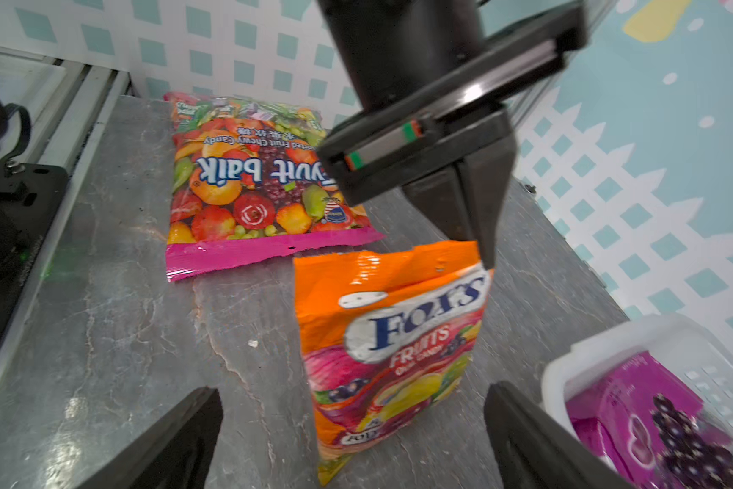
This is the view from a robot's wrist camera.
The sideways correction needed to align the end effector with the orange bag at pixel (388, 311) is 0.6 inches right.
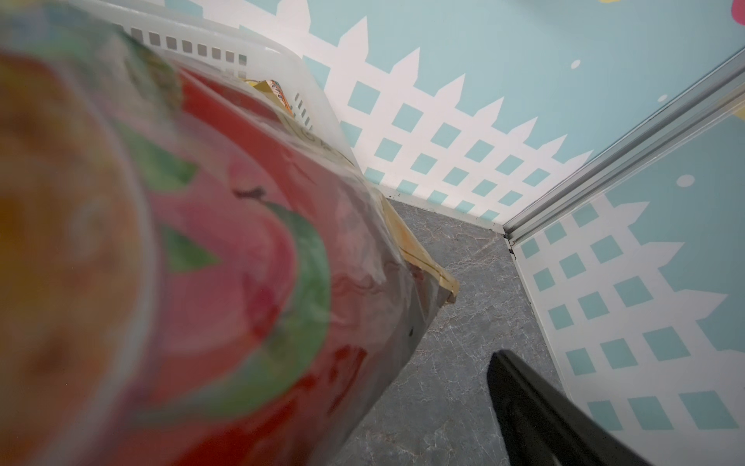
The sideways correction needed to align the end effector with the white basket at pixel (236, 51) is 5.2 inches left.
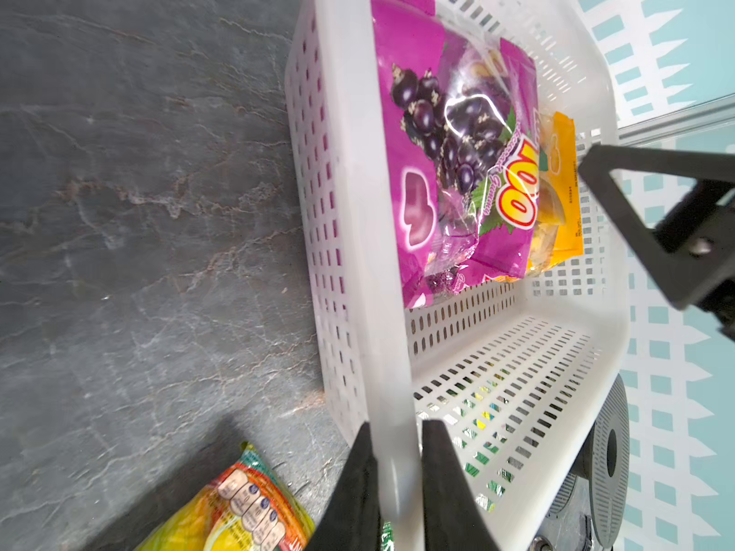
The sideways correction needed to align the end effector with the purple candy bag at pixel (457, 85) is 1.1 inches right.
